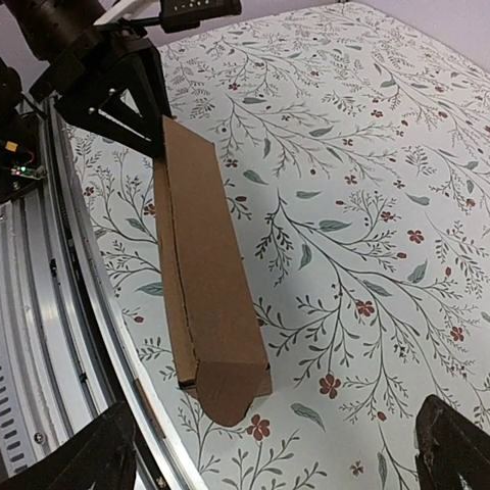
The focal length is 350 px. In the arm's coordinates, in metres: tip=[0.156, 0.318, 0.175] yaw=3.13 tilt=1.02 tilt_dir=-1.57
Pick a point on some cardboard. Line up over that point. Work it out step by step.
Cardboard: pixel (218, 347)
Where the gripper would land: (280, 438)
Offset right in the image: about -0.026 m
Offset up in the image: about 0.039 m
Image right, in the arm's axes = (cos(yaw), sin(yaw)) = (cos(3.13), sin(3.13)) = (-1.000, 0.012)
Image up, in the arm's axes = (-sin(yaw), cos(yaw)) = (-0.012, -1.000)
Move = offset right * image right + offset up * image up = -0.026 * (-1.000, 0.012) + 0.039 * (-0.012, -1.000) = (0.026, -0.039) m
Target = tip + move = (0.156, 0.318) + (0.026, -0.039) = (0.182, 0.279) m
Length of the move = sqrt(0.026^2 + (-0.039)^2) = 0.047 m
Lined up already (within 0.02 m)? 0.047 >= 0.02, so no
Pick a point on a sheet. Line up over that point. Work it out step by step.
Sheet: pixel (413, 208)
Where the gripper would land: (280, 438)
Offset right in the image: about 0.148 m
Offset up in the image: about 0.211 m
Image right, in the arm's axes = (cos(yaw), sin(yaw)) = (cos(3.13), sin(3.13)) = (-1.000, 0.012)
Image up, in the arm's axes = (-sin(yaw), cos(yaw)) = (-0.012, -1.000)
Move = offset right * image right + offset up * image up = 0.148 * (-1.000, 0.012) + 0.211 * (-0.012, -1.000) = (-0.151, -0.209) m
Target = tip + move = (0.156, 0.318) + (-0.151, -0.209) = (0.005, 0.109) m
Length of the move = sqrt((-0.151)^2 + (-0.209)^2) = 0.258 m
Lined up already (within 0.02 m)? 0.258 >= 0.02, so no
